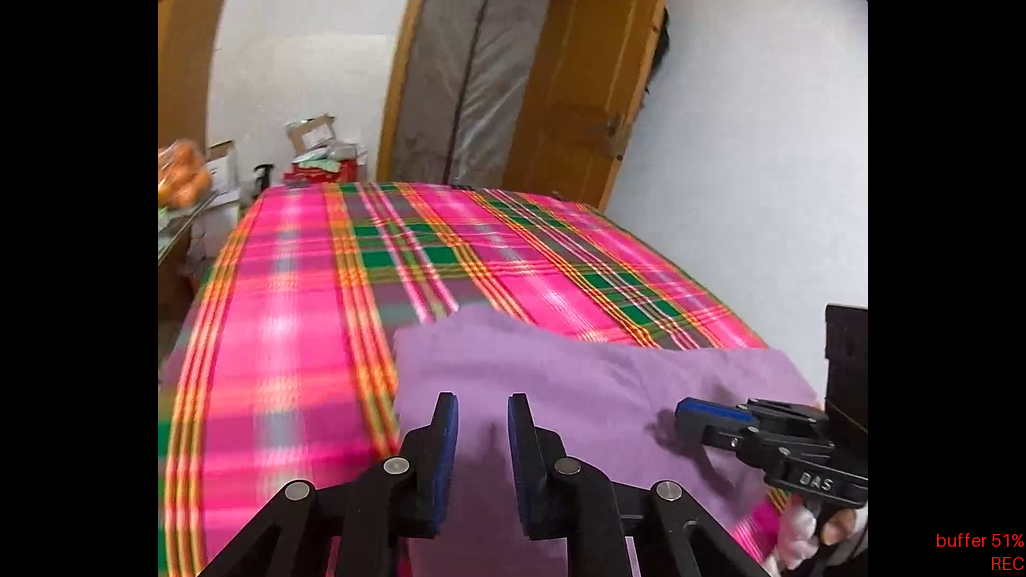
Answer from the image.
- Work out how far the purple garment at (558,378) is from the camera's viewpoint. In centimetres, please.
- Roughly 21.6 cm
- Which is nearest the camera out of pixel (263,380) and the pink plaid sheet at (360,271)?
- Pixel (263,380)
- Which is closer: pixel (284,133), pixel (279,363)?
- Pixel (279,363)
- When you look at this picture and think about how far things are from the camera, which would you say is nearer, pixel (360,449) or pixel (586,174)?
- Pixel (360,449)
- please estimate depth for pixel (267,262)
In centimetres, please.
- Roughly 28.3 cm
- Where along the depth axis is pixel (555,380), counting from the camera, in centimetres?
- Roughly 21.3 cm
